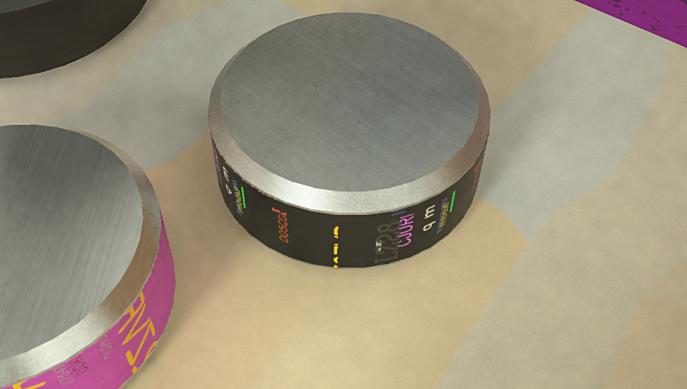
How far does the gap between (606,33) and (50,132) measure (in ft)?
0.687

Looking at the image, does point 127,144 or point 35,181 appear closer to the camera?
point 35,181

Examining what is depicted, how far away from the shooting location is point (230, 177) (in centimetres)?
23.3

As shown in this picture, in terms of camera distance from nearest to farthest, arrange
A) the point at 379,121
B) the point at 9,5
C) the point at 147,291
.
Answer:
the point at 147,291, the point at 379,121, the point at 9,5

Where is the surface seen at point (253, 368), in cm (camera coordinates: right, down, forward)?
(-2.5, 4.8, 22.3)

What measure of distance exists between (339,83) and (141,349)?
0.096 meters

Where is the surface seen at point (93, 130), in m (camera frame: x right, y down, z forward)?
(-0.086, -0.022, 0.279)

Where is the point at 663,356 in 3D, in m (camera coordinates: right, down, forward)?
(0.089, 0.045, 0.227)

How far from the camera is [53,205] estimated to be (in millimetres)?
213

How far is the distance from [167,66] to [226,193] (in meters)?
0.078

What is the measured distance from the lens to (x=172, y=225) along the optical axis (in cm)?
25.4

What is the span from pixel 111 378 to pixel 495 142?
0.147 m

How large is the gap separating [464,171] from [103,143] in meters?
0.102

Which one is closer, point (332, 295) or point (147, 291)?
point (147, 291)

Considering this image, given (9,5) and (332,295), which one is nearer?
(332,295)

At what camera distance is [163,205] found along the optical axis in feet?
0.849

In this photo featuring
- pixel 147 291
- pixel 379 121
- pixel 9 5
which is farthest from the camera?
pixel 9 5

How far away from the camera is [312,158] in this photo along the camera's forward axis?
0.225m

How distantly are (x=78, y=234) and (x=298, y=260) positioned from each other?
64 millimetres

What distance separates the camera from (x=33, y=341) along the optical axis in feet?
0.616

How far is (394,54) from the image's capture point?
0.832ft

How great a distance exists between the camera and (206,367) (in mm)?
223

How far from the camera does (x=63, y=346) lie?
18.9cm
